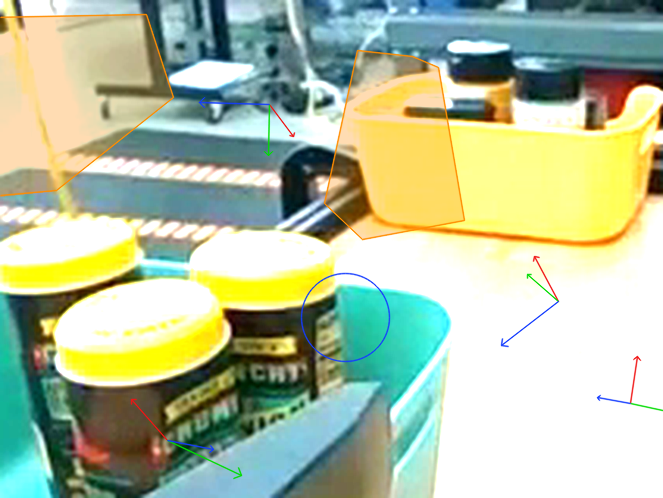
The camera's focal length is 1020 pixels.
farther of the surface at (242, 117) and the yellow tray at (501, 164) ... surface at (242, 117)
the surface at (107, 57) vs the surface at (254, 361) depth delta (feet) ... 16
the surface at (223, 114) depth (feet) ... 14
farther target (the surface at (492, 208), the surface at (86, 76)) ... surface at (86, 76)
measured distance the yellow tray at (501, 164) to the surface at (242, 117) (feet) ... 12
